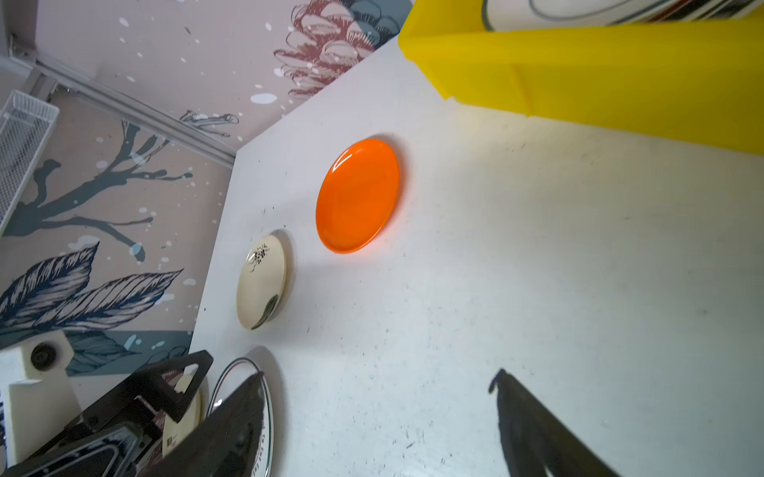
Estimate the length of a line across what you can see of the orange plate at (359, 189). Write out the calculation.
Physical span: about 15.0 cm
Edge pixels: (331, 249), (384, 142)
Span in pixels = sqrt((384 - 331)^2 + (249 - 142)^2) = 119 px
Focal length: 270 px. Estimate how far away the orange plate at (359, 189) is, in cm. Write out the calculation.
Depth = focal length * physical span / span in pixels = 270 * 15.0 / 119 = 34.0 cm
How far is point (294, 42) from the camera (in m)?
0.47
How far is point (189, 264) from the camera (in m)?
0.70
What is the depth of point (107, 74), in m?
0.56
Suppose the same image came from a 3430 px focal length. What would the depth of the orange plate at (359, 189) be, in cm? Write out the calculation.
Depth = focal length * physical span / span in pixels = 3430 * 15.0 / 119 = 432.4 cm
